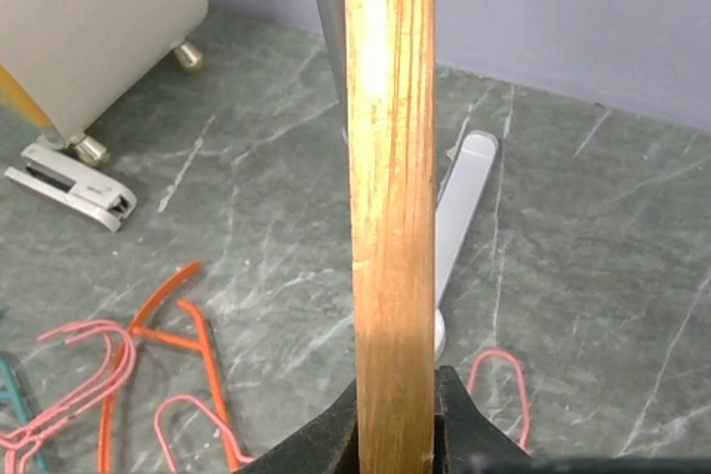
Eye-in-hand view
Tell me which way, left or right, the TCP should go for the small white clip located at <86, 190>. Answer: For alignment with the small white clip located at <86, 190>, the direction of travel is left.
